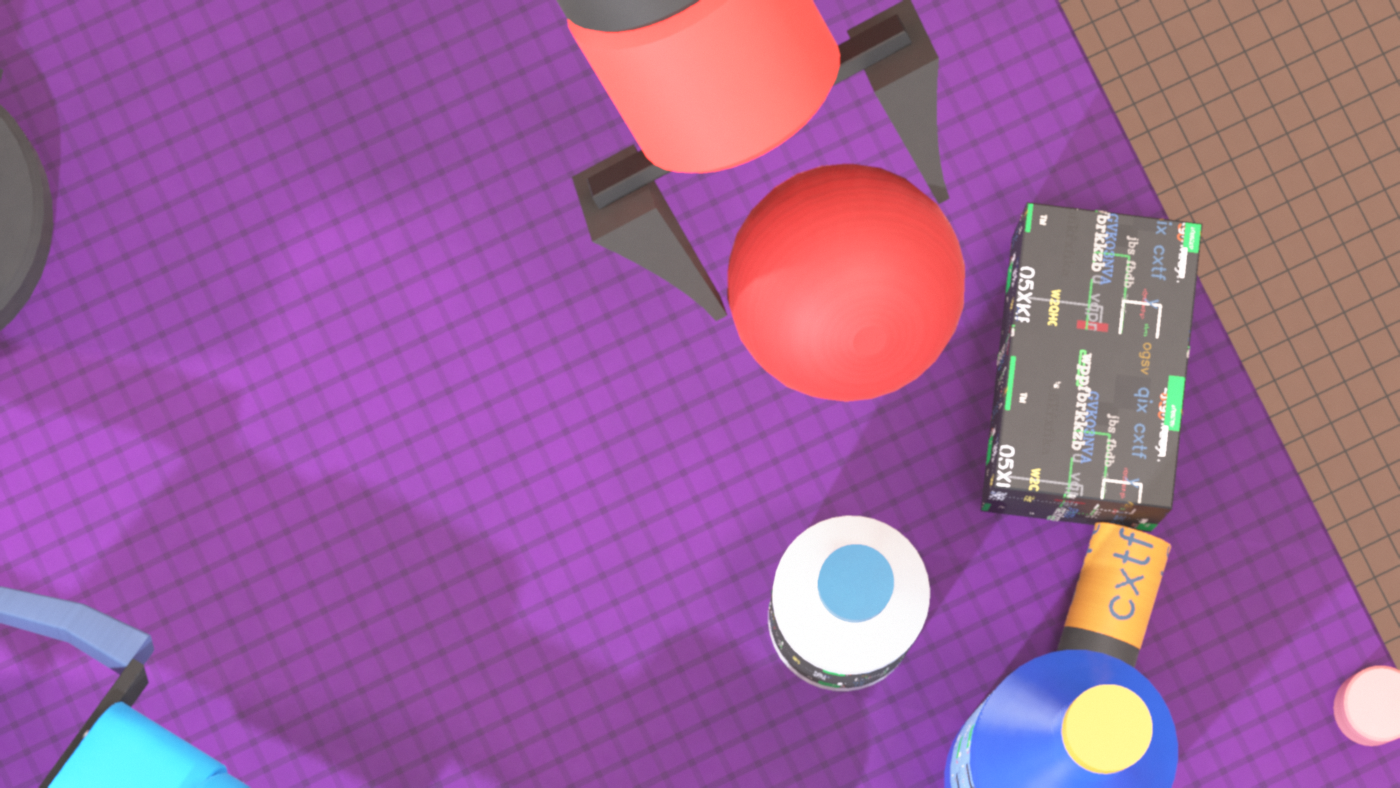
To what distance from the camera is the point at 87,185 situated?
1764 mm

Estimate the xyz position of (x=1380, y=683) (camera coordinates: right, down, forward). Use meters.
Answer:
(0.283, 0.120, 1.704)

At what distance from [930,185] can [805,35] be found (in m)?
0.084

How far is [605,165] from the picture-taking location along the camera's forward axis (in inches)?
55.18

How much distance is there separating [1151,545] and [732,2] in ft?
1.548

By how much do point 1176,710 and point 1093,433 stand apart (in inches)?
5.46

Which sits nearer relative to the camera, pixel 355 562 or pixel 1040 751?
pixel 1040 751

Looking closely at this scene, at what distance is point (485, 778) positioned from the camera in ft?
5.662

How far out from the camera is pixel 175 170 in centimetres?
176.5

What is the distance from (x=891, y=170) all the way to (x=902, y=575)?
21.9 centimetres

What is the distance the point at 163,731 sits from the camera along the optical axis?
158.8 centimetres

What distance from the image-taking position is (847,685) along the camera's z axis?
170.4cm

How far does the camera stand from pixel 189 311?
175.6 cm

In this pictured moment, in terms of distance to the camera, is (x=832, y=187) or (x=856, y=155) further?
(x=856, y=155)

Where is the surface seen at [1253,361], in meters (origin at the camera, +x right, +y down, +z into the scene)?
(0.354, -0.021, 2.623)

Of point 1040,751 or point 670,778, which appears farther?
point 670,778

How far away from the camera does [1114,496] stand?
65.61 inches
